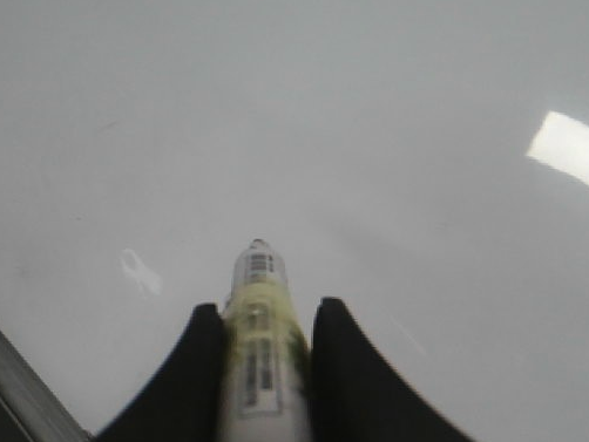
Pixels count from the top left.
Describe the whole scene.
Two dark gripper fingers hold a pale, yellowish-white pen-like object with dark printing over a smooth grayish-white surface. A bright white patch shows at the upper right, and a dark edge runs diagonally across the lower left corner. The image is somewhat blurry.

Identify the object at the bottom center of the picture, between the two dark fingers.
It looks like a pale marker or pen with dark printing on it.

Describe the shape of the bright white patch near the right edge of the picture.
Roughly a slanted rectangle.

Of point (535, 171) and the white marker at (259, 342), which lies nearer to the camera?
white marker at (259, 342)

